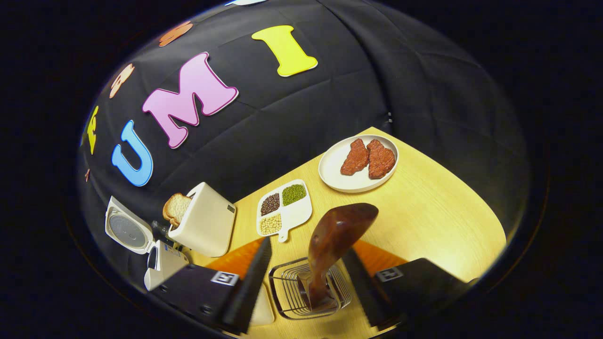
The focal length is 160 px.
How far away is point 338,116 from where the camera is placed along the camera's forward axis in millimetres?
577

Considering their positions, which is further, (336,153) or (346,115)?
(346,115)

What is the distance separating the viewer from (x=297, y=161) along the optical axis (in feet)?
2.054

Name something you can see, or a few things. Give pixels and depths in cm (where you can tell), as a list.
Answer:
- cooker (162, 266)
- wooden table (424, 221): 18.0 cm
- dark wooden spoon (341, 230)
- wire chopstick holder (287, 301)

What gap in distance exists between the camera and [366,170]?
32.6 centimetres

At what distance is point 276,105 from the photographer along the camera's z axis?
48.3 cm

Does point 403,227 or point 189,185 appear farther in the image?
point 189,185

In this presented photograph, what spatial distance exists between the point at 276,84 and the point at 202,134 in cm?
33.5

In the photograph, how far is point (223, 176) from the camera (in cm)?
55.5

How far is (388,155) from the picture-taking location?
302 mm

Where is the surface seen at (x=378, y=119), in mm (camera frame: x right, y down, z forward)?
(382, -307, 651)

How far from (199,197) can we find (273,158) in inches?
13.08

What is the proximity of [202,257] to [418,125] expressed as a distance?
1082 millimetres

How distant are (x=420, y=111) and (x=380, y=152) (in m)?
0.448

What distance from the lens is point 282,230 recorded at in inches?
11.89

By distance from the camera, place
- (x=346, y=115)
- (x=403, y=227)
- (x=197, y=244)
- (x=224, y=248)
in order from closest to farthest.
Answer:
(x=403, y=227), (x=197, y=244), (x=224, y=248), (x=346, y=115)

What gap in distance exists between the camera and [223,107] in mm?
425

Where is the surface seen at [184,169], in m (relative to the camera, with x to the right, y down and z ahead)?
(-0.479, -0.017, 0.479)
